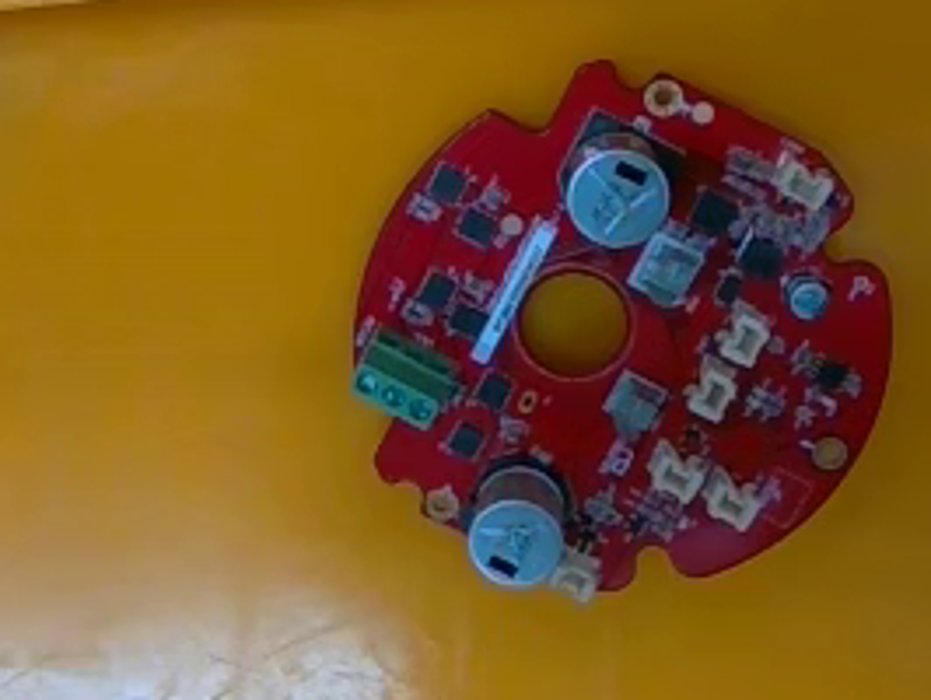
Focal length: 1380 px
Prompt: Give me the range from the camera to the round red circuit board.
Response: 236 mm

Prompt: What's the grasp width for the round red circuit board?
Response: 91 mm

